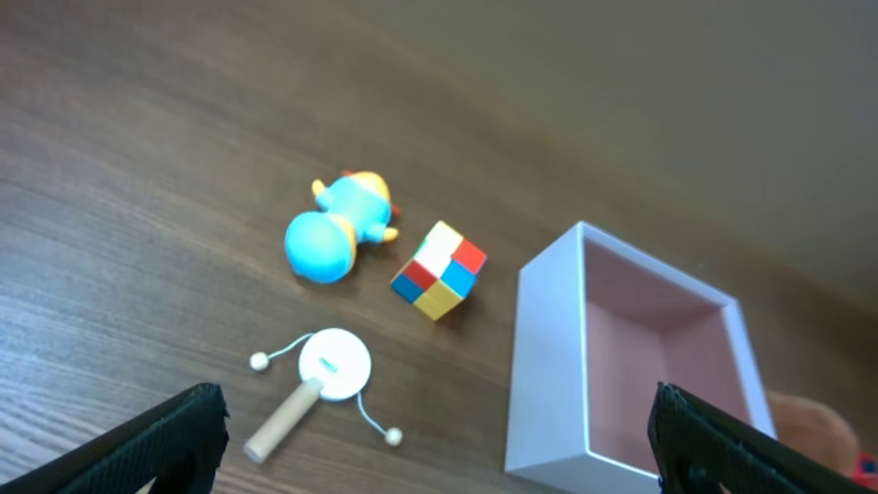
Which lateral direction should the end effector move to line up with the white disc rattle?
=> left
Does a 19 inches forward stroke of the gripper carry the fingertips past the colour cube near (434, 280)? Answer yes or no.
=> yes
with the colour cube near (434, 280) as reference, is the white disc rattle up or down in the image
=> down
